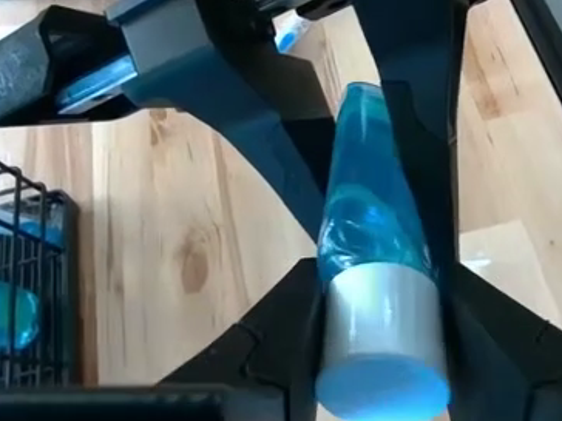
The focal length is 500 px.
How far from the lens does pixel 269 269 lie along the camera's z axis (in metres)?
0.31

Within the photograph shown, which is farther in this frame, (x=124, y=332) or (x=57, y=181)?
(x=57, y=181)

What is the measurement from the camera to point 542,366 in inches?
2.34

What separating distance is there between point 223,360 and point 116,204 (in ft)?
0.99

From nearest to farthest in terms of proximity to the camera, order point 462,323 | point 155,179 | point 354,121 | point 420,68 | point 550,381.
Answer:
point 550,381, point 462,323, point 420,68, point 354,121, point 155,179

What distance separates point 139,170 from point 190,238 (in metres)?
0.07

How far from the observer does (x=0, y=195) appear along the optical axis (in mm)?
370

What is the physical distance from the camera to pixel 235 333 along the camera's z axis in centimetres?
7.3

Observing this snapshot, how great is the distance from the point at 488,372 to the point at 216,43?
84mm

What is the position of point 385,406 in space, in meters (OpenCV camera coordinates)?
(0.017, 0.033, 0.082)

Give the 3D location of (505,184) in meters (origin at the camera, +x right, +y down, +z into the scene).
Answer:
(0.136, -0.016, 0.291)

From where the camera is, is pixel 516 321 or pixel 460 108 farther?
pixel 460 108

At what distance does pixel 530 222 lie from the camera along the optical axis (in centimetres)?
27.9

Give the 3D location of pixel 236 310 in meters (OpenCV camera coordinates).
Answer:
(-0.025, 0.059, 0.300)

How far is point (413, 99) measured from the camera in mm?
106

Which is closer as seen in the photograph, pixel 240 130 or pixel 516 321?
pixel 516 321

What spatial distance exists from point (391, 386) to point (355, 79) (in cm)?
29.2

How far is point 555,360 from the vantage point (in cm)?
6.1

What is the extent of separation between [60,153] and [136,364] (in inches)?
6.68

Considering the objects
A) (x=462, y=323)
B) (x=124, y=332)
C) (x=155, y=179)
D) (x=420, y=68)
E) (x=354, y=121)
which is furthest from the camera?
(x=155, y=179)

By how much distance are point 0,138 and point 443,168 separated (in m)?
0.38

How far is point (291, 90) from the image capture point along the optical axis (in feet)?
0.44

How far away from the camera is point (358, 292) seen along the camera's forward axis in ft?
0.28
